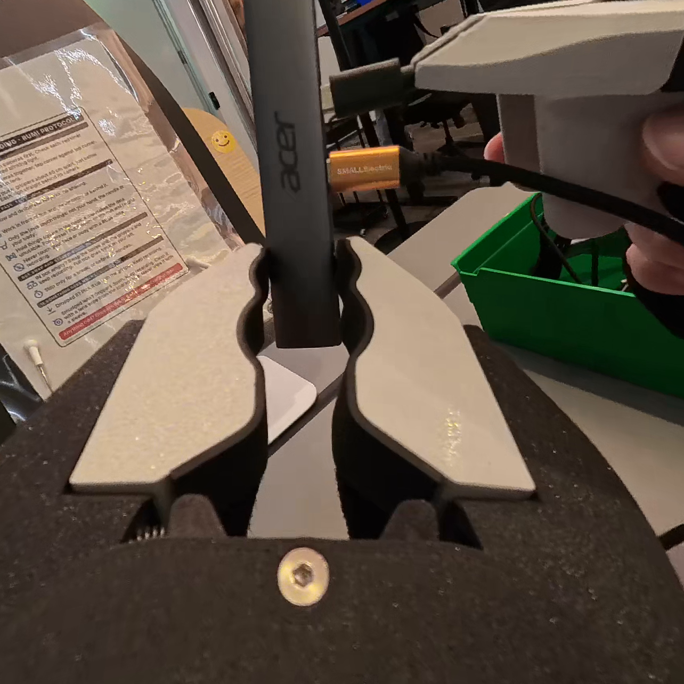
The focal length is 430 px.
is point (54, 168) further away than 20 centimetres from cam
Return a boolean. True
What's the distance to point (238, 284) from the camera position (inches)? 4.1 inches
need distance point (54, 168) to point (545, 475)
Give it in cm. 42.4 centimetres
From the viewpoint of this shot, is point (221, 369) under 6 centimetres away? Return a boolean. False
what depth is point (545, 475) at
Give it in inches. 2.8 inches
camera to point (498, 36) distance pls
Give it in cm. 9.7 centimetres
